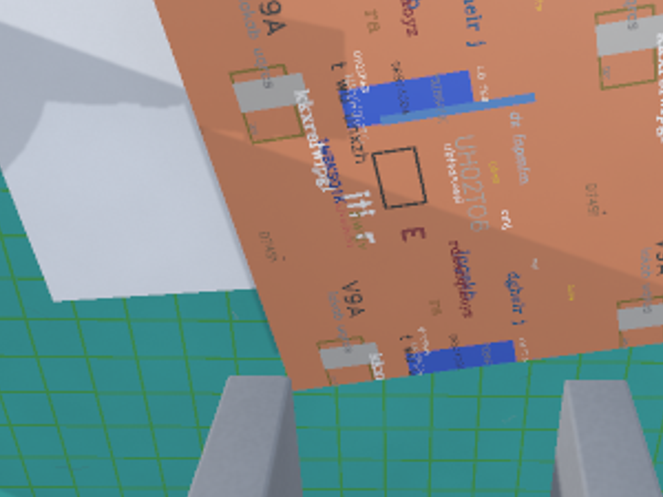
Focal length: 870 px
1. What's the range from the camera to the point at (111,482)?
292 mm.
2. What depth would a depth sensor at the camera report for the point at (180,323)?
249 mm.
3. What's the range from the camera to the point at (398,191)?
199 mm.
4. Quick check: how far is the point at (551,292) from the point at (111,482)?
158 mm.
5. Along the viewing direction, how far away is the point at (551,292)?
213 mm.
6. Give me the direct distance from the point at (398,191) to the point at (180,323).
83 mm.
